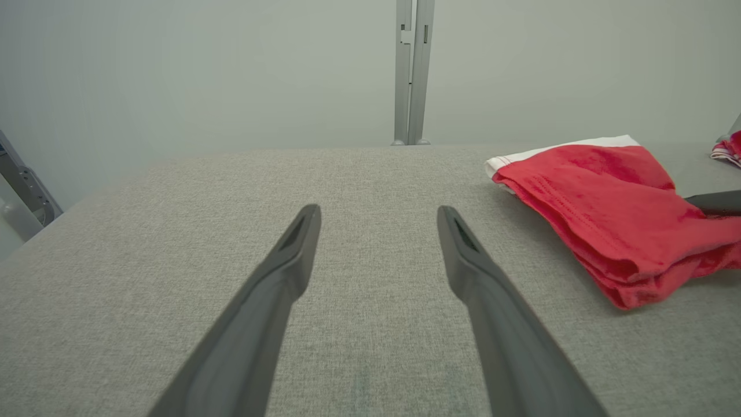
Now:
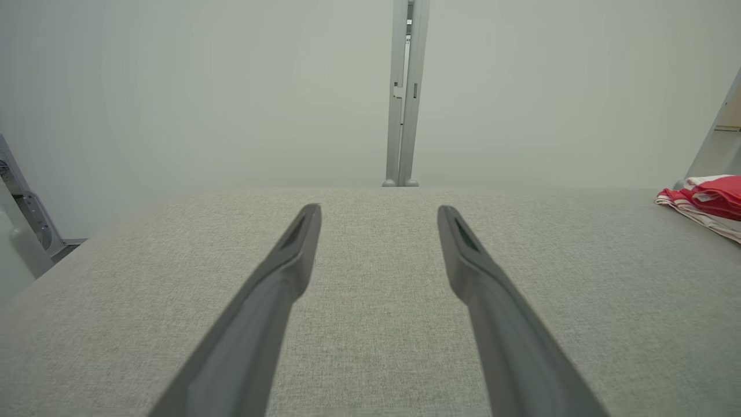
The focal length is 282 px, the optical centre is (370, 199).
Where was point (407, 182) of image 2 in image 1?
[418, 142]
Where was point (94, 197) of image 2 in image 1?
[89, 169]
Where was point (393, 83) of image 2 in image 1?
[400, 26]
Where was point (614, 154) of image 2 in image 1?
[653, 106]
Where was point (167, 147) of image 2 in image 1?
[156, 113]
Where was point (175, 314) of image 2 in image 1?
[135, 299]
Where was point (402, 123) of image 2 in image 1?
[411, 74]
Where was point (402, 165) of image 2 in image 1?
[412, 126]
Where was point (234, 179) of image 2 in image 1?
[230, 145]
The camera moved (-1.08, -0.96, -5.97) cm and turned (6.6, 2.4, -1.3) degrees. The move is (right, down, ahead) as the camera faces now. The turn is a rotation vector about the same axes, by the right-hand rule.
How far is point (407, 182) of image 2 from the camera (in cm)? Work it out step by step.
Same point in image 1: (418, 142)
Lens distortion: small
Without the rotation = (418, 142) rotated by (-6.6, -2.4, 1.3) degrees = (406, 176)
Shift in y = 176 − 182 = -6 px, too small to triangulate
Depth ≈ 82.5 cm
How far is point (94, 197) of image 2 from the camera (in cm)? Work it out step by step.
Same point in image 1: (89, 169)
Lens distortion: too large to triangulate
Depth ≈ 76.8 cm
